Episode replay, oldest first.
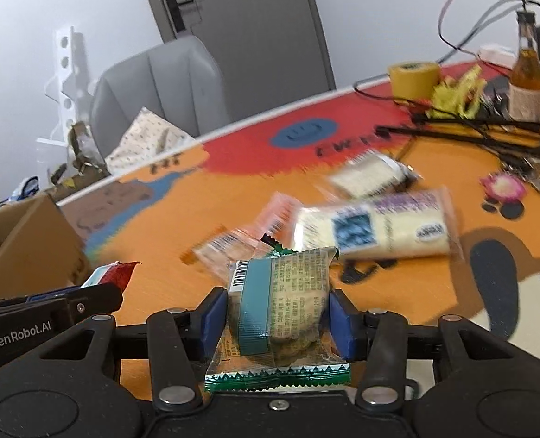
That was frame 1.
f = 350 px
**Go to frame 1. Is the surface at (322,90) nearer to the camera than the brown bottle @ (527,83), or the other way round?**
brown bottle @ (527,83)

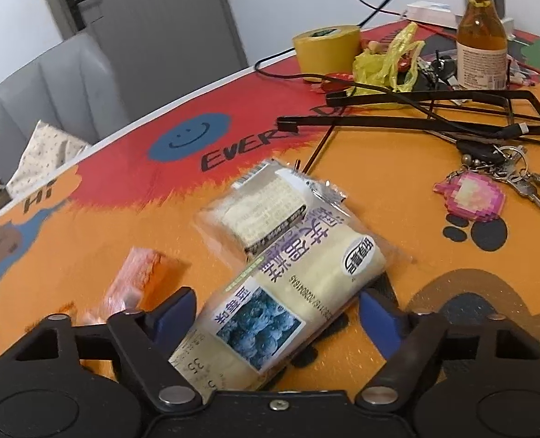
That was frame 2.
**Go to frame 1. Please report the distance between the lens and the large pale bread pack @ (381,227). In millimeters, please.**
242

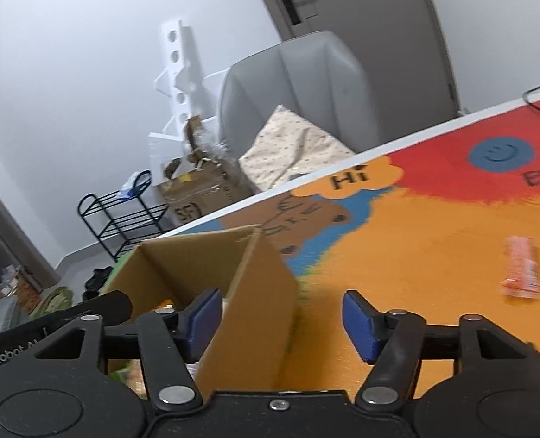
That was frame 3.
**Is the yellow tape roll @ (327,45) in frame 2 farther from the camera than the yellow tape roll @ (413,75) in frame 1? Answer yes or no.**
no

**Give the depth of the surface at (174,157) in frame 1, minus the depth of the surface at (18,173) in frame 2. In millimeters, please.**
-243

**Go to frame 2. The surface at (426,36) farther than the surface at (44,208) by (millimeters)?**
83

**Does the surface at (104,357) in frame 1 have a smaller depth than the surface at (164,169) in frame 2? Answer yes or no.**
yes

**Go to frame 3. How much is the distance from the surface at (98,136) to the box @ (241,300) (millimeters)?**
2183

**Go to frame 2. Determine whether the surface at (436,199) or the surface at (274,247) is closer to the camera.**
surface at (274,247)

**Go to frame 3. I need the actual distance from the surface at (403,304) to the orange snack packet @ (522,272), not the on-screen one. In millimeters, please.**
110

